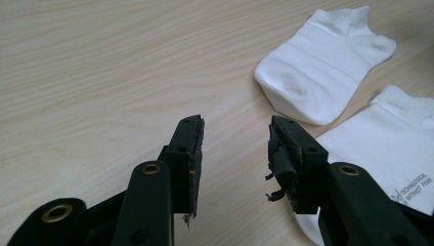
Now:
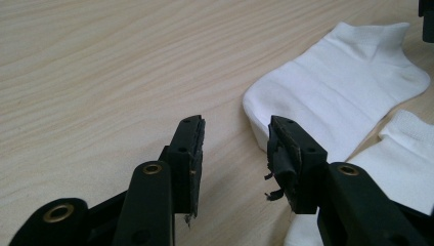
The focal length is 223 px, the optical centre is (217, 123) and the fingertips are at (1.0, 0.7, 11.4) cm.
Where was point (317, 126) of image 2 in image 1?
[317, 88]
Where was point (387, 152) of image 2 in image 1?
[376, 115]
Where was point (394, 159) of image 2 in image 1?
[381, 120]
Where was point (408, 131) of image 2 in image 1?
[394, 101]
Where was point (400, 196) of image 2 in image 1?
[386, 149]
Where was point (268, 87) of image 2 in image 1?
[272, 64]
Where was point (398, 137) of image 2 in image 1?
[386, 106]
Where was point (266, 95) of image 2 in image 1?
[272, 70]
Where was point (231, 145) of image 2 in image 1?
[246, 106]
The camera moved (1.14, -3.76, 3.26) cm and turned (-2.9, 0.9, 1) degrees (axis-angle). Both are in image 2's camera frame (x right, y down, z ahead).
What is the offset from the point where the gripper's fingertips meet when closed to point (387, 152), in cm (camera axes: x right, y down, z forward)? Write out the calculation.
Match in image 1: (376, 115)
Lens distortion: small
Corrected for the turn = (376, 115) rotated by (2.9, -0.9, -1) degrees = (371, 101)
Disparity in y = 101 - 152 = -51 px
Pixels from centre = 101 - 123 = -22 px
Depth = (focal length * move down - pixels from centre * move ahead) / disparity = (223 * (-3.76) - (-22) * 3.26) / (-51) = (-838.48 - (-71.72)) / (-51) = -766.76 / (-51) = 15.0 cm
Right of the camera ≈ 11.6 cm
Down from the camera ≈ 2.0 cm
Offset = (right, down, depth) - fingertips = (11.6, 2.0, 15.0) - (1.0, 0.7, 11.4) = (10.6, 1.3, 3.6) cm
Would the fingertips close on that exact spot? no
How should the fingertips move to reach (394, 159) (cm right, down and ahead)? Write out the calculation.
Match in image 1: (381, 120)
Lens distortion: small
Corrected for the turn = (381, 120) rotated by (2.9, -0.9, -1) degrees = (376, 106)
Disparity in y = 106 - 159 = -53 px
Pixels from centre = 106 - 123 = -17 px
Depth = (focal length * move down - pixels from centre * move ahead) / disparity = (223 * (-3.76) - (-17) * 3.26) / (-53) = (-838.48 - (-55.42)) / (-53) = -783.06 / (-53) = 14.8 cm
Right of the camera ≈ 11.9 cm
Down from the camera ≈ 2.4 cm
Offset = (right, down, depth) - fingertips = (11.9, 2.4, 14.8) - (1.0, 0.7, 11.4) = (10.9, 1.7, 3.4) cm
Would the fingertips close on that exact spot? no
